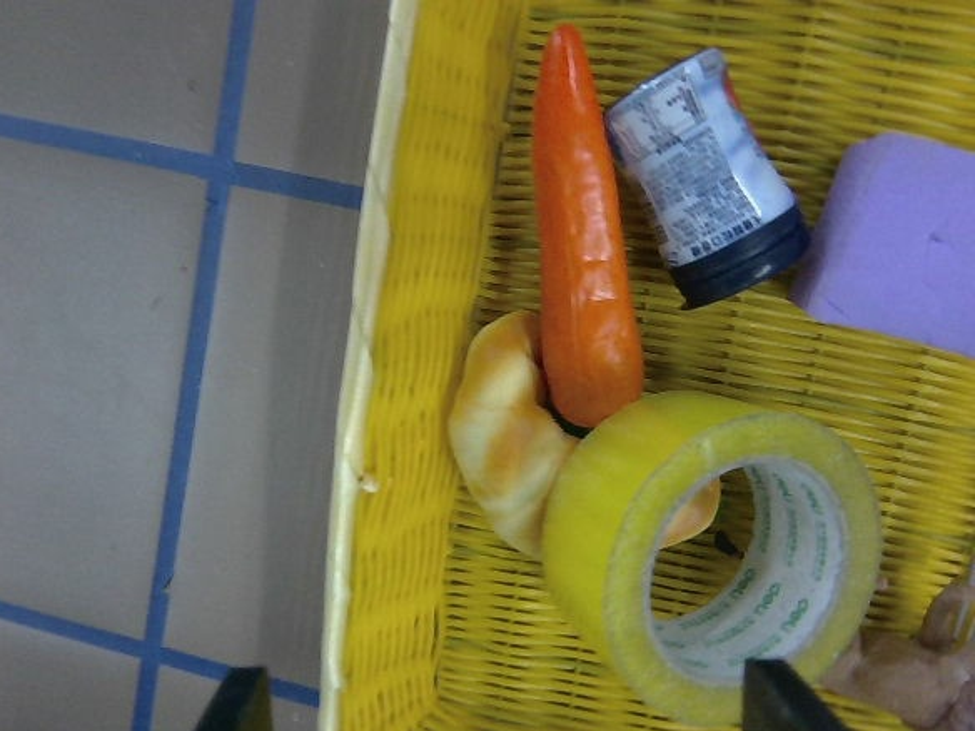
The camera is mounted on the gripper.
Scanning the photo from the right edge inward, does the tape show up later than the carrot? -> no
Hand placement for shoving the carrot away from the gripper: left or right side of it, from the camera's view? -> left
If the image were flipped top to bottom before planning, on which side, left or right, would the tape appear? -> right
